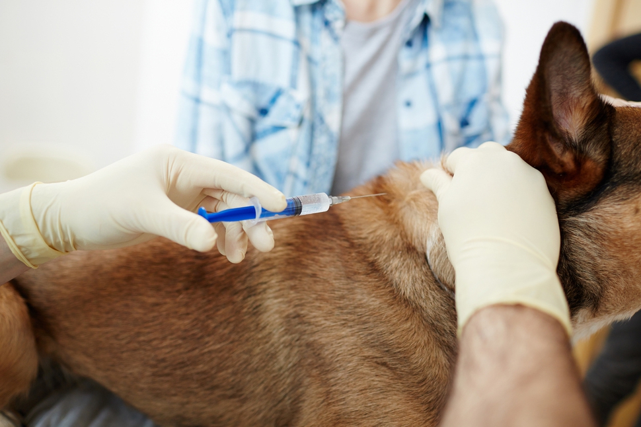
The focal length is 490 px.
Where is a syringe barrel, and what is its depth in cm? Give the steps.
Location: (299, 207)
Endpoints: (258, 219), (330, 199)
Size in pixels = √((330 − 258)² + (219 − 199)²) = 75 px
True size ≈ 5.4 cm
Depth = focal length × true size ÷ size in pixels = 490 × 5.4 ÷ 75 = 35.3 cm
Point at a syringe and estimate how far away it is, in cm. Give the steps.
Location: (288, 211)
Endpoints: (198, 214), (384, 193)
Size in pixels = √((384 − 198)² + (214 − 193)²) = 187 px
True size ≈ 13.3 cm
Depth = focal length × true size ÷ size in pixels = 490 × 13.3 ÷ 187 = 34.9 cm
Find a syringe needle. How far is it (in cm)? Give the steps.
Location: (349, 197)
Endpoints: (330, 200), (386, 193)
Size in pixels = √((386 − 330)² + (200 − 193)²) = 56 px
True size ≈ 4.3 cm
Depth = focal length × true size ÷ size in pixels = 490 × 4.3 ÷ 56 = 37.6 cm
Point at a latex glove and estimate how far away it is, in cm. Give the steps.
Location: (499, 232)
Endpoints: (467, 149), (569, 334)
Size in pixels = √((569 − 467)² + (334 − 149)²) = 211 px
True size ≈ 13.2 cm
Depth = focal length × true size ÷ size in pixels = 490 × 13.2 ÷ 211 = 30.7 cm
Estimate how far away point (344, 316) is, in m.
0.364
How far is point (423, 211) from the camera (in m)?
0.376
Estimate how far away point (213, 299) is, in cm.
38.1
